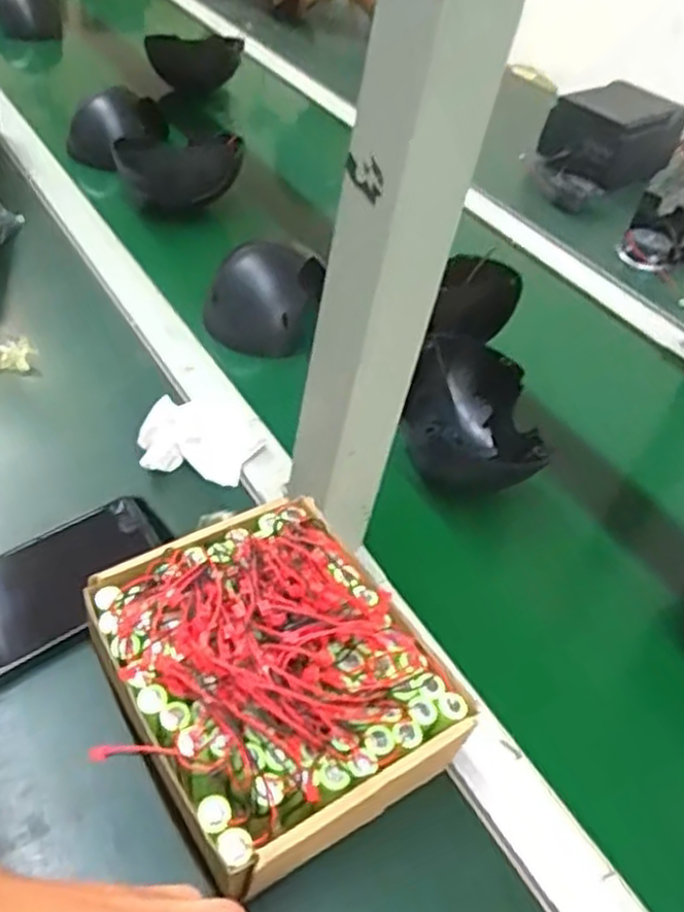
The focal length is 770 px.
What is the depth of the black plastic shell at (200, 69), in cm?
106.8
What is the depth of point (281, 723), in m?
0.350
